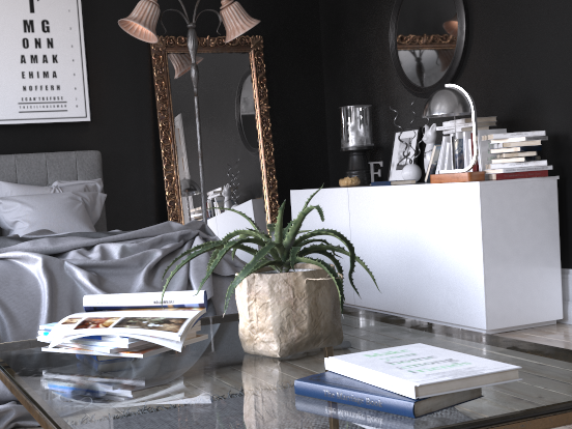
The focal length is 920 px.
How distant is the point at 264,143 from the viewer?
25.4 ft

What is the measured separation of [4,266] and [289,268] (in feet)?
8.80

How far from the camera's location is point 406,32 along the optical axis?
6.86 metres

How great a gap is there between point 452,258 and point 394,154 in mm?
1732

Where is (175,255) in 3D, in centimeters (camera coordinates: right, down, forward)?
(-57, 21, 475)

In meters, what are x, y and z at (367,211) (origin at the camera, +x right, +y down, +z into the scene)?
(0.55, -0.02, 6.33)

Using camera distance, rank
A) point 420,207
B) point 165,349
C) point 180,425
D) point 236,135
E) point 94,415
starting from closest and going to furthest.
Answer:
point 180,425 < point 94,415 < point 165,349 < point 420,207 < point 236,135

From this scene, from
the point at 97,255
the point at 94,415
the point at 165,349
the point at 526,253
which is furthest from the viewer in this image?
the point at 526,253

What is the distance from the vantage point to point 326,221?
6860mm

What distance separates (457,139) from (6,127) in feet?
11.1

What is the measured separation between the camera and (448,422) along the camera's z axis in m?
1.47

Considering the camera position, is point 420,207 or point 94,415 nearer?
point 94,415

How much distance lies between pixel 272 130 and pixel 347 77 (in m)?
0.77

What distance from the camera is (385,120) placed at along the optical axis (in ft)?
23.8

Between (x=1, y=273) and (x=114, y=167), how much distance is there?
2.98 meters

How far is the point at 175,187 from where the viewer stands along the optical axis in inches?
290

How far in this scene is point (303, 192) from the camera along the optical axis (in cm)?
717

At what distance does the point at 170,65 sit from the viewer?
24.4 ft

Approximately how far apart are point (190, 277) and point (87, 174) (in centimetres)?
270

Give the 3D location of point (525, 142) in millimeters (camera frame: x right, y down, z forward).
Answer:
(1374, -411, 5386)

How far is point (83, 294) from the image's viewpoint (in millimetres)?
4429

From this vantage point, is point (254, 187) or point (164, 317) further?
point (254, 187)

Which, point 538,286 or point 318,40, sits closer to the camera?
point 538,286
